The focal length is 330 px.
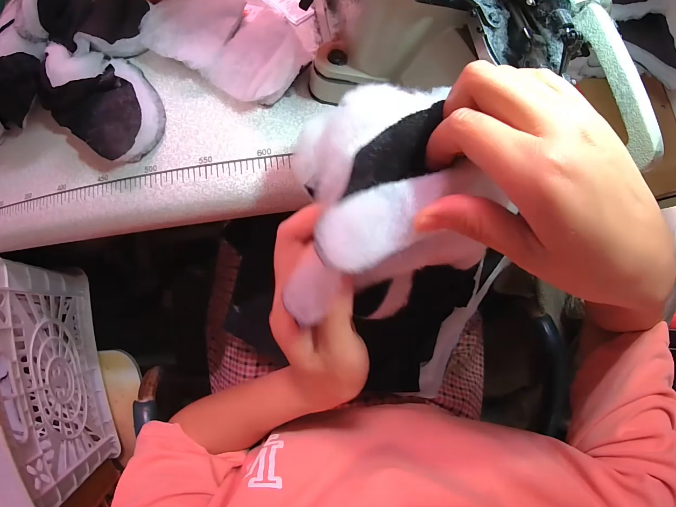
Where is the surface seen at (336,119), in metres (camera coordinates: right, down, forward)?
(-0.001, -0.055, 0.127)

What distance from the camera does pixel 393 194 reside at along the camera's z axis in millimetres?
139

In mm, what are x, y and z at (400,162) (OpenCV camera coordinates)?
(31, -44, 156)

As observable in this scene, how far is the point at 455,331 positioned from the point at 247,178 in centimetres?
26.3

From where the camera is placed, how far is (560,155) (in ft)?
0.299

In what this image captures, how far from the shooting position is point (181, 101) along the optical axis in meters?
0.248

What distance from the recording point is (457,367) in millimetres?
409

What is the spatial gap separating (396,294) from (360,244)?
6.3 cm

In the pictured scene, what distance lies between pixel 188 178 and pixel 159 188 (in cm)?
2.7

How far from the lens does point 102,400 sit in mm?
402

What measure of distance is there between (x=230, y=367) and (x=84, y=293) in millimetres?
278

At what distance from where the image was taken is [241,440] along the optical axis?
24.4 cm

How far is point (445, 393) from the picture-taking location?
0.371 metres

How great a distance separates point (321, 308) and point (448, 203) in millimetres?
78

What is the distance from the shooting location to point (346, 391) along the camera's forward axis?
0.623ft

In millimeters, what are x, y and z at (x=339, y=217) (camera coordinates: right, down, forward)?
(1, -14, 130)

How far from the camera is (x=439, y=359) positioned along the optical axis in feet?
1.084
